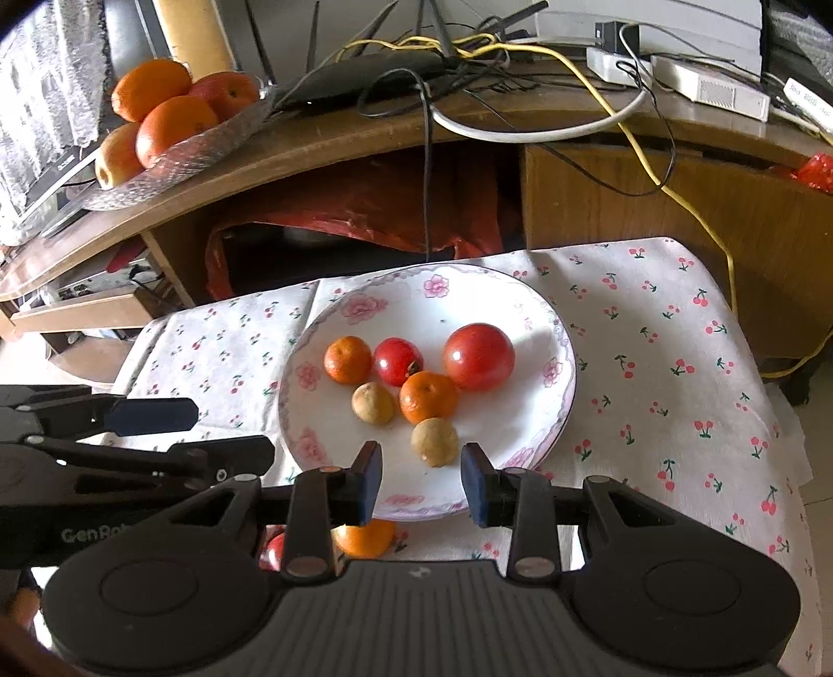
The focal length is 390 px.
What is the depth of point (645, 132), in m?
0.220
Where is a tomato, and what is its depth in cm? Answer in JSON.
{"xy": [478, 355], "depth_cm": 21.0}
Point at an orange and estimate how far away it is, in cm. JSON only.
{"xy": [426, 396], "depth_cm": 21.5}
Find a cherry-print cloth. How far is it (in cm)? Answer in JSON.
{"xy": [672, 414], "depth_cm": 19.9}
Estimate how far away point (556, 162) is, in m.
0.257
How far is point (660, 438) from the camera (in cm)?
19.3
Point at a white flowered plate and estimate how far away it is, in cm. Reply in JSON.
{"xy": [420, 304], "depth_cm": 28.1}
